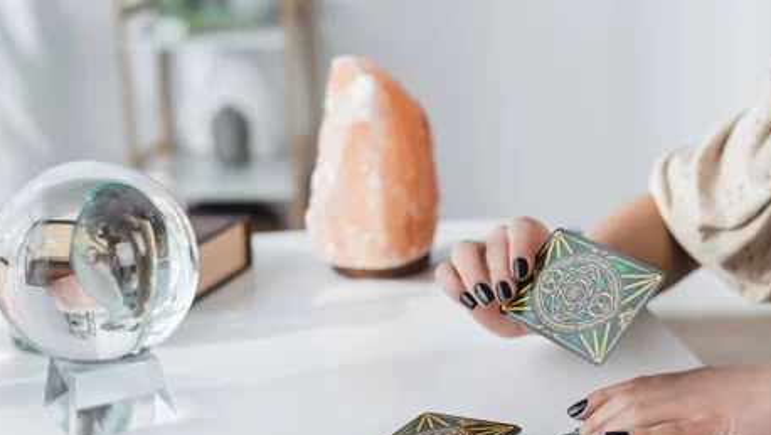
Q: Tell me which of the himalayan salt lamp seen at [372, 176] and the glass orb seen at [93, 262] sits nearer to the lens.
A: glass orb
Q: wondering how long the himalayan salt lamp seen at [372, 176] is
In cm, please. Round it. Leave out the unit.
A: 17
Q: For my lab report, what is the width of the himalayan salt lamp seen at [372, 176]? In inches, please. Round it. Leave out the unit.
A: 4
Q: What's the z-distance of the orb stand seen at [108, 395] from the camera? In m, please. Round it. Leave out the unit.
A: 1.02
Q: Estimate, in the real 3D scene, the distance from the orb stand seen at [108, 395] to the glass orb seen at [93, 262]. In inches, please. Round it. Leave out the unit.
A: 3
